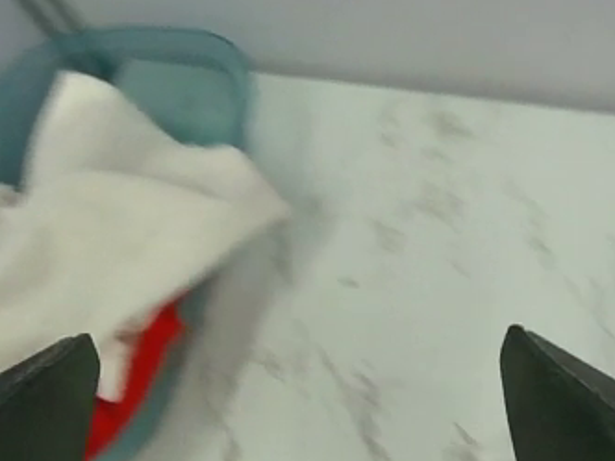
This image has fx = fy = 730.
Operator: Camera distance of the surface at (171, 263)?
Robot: 44.5 centimeters
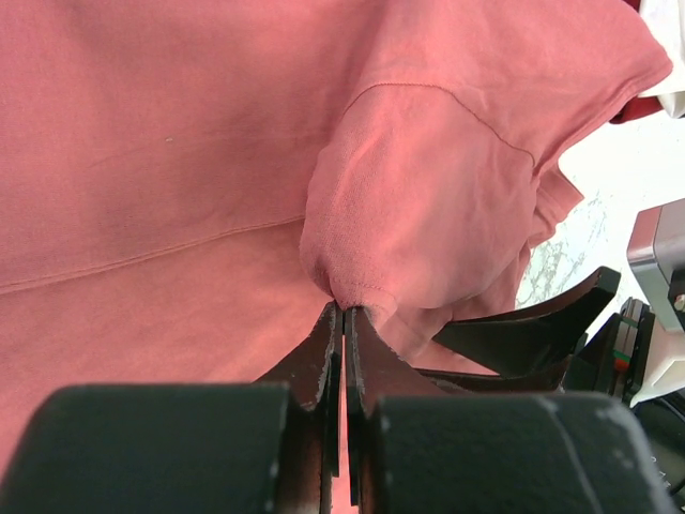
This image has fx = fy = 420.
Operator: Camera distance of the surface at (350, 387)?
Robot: 7.6 centimeters
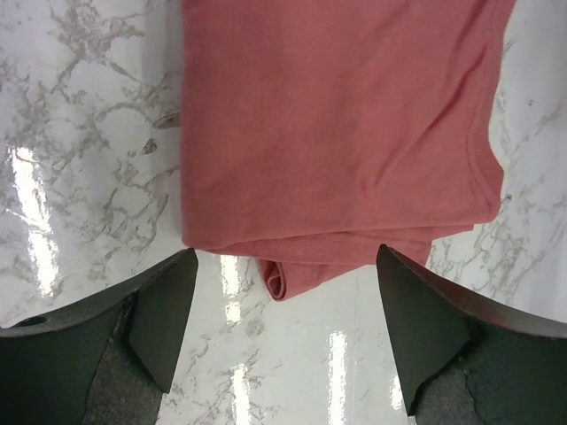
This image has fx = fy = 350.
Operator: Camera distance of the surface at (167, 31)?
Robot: 16.3 centimeters
